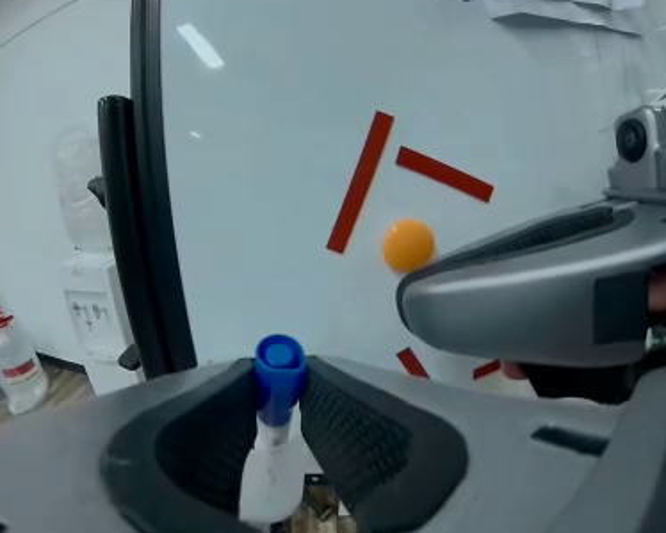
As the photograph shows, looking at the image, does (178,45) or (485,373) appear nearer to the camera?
(178,45)

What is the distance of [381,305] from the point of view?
0.546ft

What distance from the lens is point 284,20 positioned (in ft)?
0.35

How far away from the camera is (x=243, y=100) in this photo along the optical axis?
120 mm

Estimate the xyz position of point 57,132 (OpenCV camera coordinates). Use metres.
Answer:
(-1.268, -0.601, 0.747)

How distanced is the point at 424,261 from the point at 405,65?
108 millimetres

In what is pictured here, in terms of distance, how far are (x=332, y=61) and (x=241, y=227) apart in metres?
0.10

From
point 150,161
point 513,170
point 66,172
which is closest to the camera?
point 150,161

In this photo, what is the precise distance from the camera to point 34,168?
2.556 ft

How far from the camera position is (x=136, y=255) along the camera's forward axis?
0.13 meters

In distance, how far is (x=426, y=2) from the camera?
0.364 ft

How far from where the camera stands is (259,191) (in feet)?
0.45

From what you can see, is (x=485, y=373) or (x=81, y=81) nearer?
(x=485, y=373)

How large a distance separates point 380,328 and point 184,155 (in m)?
0.16

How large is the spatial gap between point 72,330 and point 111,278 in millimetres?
817

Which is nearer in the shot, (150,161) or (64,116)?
(150,161)

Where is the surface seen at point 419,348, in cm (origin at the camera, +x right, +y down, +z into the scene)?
(5.8, 5.5, 18.0)

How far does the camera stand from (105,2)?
579mm

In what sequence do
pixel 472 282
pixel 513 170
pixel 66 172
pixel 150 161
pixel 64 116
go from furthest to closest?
1. pixel 64 116
2. pixel 66 172
3. pixel 513 170
4. pixel 150 161
5. pixel 472 282

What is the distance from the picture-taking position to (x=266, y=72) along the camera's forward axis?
11.6 centimetres

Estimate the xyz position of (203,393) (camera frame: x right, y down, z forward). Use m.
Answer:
(-0.037, 0.040, 0.073)

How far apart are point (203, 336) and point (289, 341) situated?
91mm

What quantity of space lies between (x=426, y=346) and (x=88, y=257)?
115.1 centimetres
